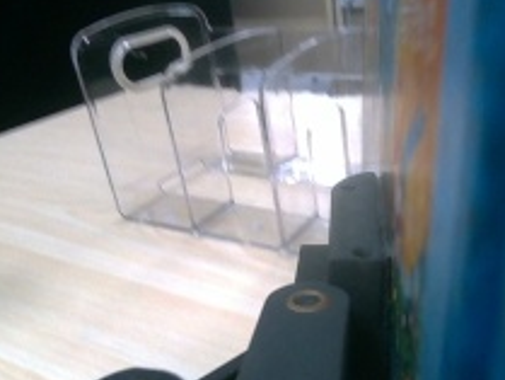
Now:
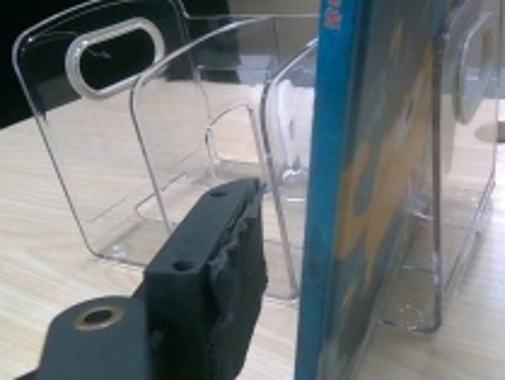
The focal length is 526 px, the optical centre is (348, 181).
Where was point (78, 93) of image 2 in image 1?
[120, 85]
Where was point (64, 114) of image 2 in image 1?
[108, 104]
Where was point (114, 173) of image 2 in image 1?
[144, 150]
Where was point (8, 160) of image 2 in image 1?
[41, 148]
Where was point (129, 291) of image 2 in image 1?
[153, 243]
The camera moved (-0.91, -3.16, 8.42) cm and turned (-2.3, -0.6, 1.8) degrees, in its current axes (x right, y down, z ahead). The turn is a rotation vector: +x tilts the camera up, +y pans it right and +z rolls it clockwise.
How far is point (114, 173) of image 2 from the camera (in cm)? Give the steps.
Same point in image 1: (144, 150)
Lens distortion: small
Corrected for the turn = (144, 150) rotated by (2.3, 0.6, -1.8) degrees = (149, 135)
Parallax in y = 135 - 173 = -38 px
Pixels from centre = 135 - 181 = -46 px
Depth = (focal length * move down - pixels from centre * move ahead) / parallax = (526 * (-3.16) - (-46) * 8.42) / (-38) = (-1662.16 - (-387.32)) / (-38) = -1274.84 / (-38) = 33.5 cm
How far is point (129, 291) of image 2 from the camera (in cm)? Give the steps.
Same point in image 1: (153, 243)
Lens distortion: small
Corrected for the turn = (153, 243) rotated by (2.3, 0.6, -1.8) degrees = (162, 227)
Parallax in y = 227 - 291 = -64 px
Pixels from centre = 227 - 181 = 46 px
Depth = (focal length * move down - pixels from centre * move ahead) / parallax = (526 * (-3.16) - 46 * 8.42) / (-64) = (-1662.16 - 387.32) / (-64) = -2049.48 / (-64) = 32.0 cm
